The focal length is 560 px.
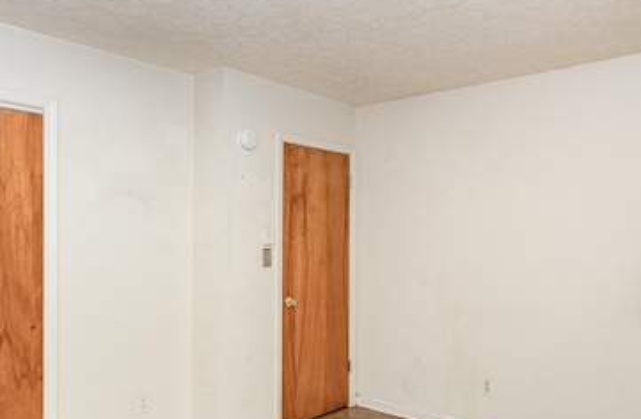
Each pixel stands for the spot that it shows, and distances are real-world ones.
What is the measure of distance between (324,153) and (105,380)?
2.16 meters

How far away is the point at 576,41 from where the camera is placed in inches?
118

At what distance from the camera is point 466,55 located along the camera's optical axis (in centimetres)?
324

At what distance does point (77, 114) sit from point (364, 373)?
2.81m

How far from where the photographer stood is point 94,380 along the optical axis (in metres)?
3.09

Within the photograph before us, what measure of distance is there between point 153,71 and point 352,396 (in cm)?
282

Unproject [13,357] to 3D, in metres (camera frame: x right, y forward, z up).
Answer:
(-1.55, 2.80, -0.76)

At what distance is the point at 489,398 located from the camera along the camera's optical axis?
3.68m

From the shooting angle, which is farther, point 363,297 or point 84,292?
point 363,297

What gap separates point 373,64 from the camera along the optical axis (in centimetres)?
340

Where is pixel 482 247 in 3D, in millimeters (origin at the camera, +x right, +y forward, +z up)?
(1106, 3785, -267)

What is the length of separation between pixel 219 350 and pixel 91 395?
2.50 feet

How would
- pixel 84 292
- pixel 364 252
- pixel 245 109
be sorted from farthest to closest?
1. pixel 364 252
2. pixel 245 109
3. pixel 84 292

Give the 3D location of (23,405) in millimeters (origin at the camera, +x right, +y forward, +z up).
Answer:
(-1519, 2813, -1010)

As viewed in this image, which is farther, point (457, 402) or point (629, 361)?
point (457, 402)

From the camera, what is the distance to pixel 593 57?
10.7 ft

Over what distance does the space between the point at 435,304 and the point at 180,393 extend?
1871 millimetres

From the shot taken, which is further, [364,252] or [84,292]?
[364,252]

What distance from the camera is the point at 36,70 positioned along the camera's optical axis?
2.93m

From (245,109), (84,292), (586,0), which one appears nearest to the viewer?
(586,0)

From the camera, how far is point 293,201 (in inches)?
156

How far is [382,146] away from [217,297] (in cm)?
178

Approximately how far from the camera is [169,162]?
354 cm
